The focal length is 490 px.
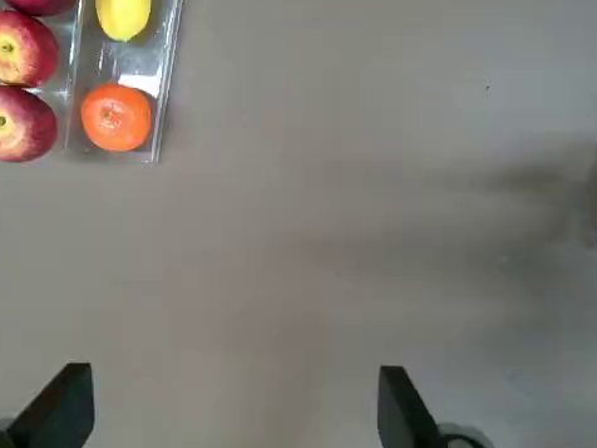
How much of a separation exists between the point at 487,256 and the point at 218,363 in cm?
38.3

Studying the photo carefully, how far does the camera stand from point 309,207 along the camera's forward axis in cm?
62.2

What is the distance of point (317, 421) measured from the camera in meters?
0.683

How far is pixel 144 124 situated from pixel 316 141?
208 mm

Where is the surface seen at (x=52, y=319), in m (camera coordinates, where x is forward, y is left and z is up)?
(0.625, 0.327, -0.127)

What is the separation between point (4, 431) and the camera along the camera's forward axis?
0.103m

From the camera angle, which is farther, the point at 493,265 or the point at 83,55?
the point at 493,265

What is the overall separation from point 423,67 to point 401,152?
0.346 ft

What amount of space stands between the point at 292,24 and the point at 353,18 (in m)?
0.072

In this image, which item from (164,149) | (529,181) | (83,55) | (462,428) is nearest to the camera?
(83,55)

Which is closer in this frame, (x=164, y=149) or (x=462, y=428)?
(x=164, y=149)

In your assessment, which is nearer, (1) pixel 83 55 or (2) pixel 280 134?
(1) pixel 83 55

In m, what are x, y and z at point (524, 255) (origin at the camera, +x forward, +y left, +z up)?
(0.657, -0.296, -0.041)

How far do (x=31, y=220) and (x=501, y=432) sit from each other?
2.299 ft

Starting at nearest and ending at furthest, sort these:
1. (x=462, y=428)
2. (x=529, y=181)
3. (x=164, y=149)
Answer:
(x=164, y=149) < (x=529, y=181) < (x=462, y=428)

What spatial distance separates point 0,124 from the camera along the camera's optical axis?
0.440 meters

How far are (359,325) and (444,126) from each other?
28.0 cm

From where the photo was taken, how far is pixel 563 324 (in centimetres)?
68.1

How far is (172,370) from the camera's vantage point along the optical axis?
2.139 feet

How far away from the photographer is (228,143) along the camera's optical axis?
598mm

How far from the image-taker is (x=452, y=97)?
1.998ft

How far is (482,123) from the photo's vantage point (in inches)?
24.35

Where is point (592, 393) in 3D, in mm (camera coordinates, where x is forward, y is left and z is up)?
(706, -408, -235)
